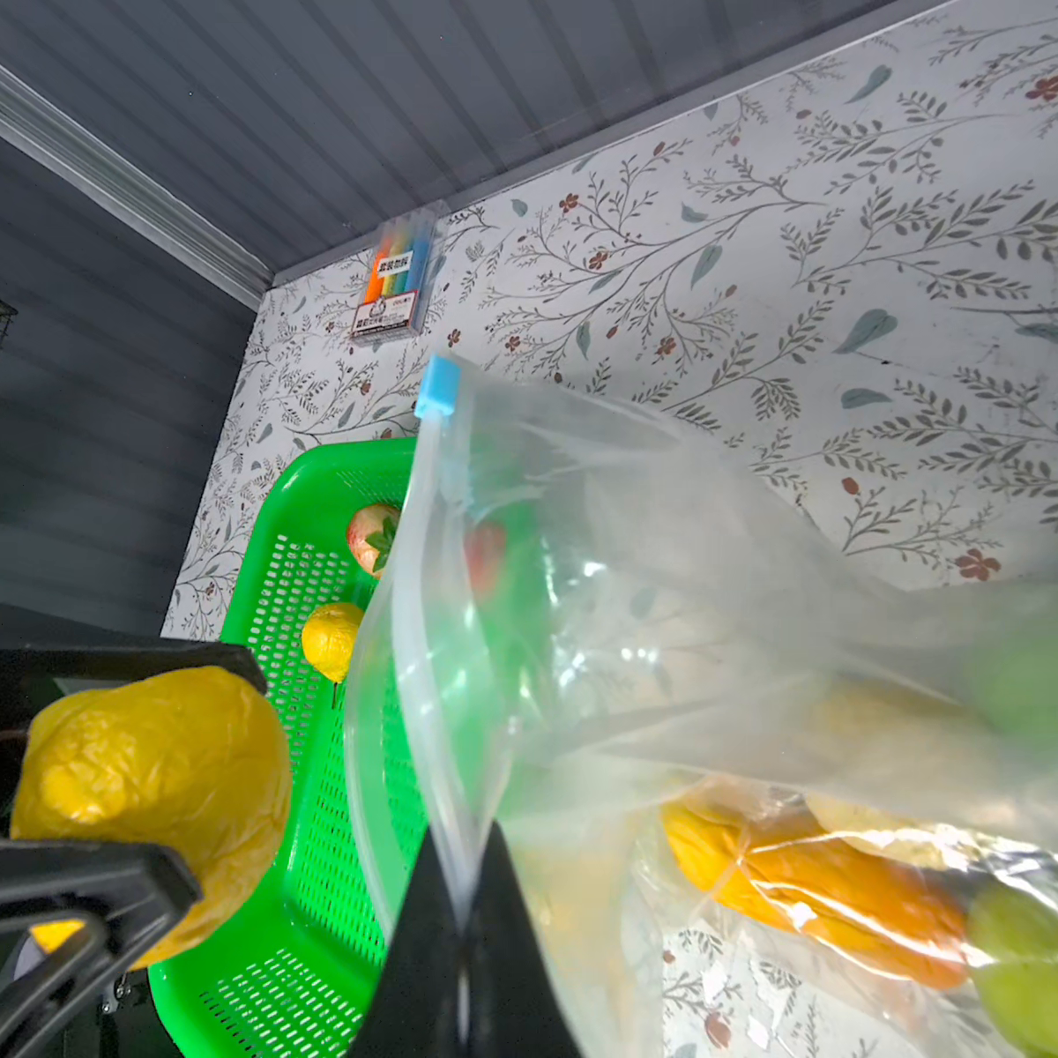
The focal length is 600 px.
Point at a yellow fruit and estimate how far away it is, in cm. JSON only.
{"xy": [159, 762], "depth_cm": 11.3}
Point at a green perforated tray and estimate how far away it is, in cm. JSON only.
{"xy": [271, 989], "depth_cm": 39.8}
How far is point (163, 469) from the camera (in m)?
0.781
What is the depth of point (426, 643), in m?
0.084
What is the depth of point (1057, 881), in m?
0.185
